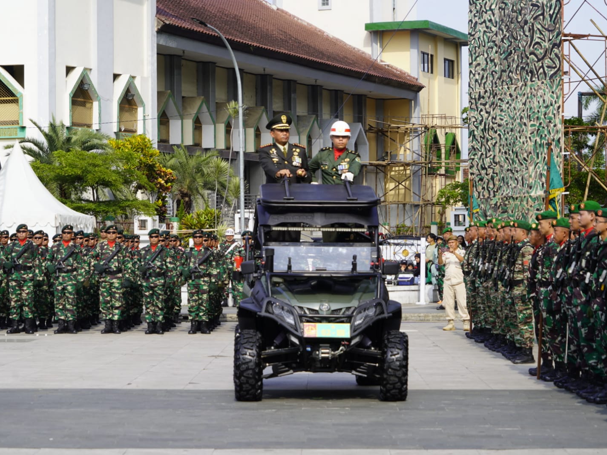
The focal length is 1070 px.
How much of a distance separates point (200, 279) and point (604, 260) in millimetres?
11189

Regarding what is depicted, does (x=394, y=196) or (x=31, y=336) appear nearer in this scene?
(x=31, y=336)

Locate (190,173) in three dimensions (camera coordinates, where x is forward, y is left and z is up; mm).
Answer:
(44282, 4707, 2247)

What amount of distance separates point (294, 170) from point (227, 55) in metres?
38.5

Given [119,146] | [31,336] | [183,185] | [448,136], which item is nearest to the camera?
[31,336]

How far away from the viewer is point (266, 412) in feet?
34.4

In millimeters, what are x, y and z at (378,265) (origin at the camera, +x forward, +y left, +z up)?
(11764, -831, -418)

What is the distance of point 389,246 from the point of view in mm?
30658

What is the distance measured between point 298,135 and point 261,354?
5014cm

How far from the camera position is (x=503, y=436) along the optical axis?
913 centimetres

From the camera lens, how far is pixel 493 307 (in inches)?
663

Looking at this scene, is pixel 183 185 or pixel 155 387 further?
pixel 183 185

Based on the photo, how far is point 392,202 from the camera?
63099 mm

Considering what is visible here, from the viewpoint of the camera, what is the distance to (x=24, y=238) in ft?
69.3

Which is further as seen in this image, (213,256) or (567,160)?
(567,160)

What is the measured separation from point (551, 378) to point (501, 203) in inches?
449

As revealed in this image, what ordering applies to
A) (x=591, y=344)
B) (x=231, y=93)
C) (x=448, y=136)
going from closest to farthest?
(x=591, y=344)
(x=231, y=93)
(x=448, y=136)

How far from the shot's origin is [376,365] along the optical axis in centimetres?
1111

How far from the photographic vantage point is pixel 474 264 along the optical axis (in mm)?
18082

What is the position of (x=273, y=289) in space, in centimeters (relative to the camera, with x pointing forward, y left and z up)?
(1130, 32, -65)

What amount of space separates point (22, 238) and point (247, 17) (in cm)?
4064

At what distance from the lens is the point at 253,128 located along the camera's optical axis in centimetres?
5620

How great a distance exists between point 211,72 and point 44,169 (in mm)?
21665
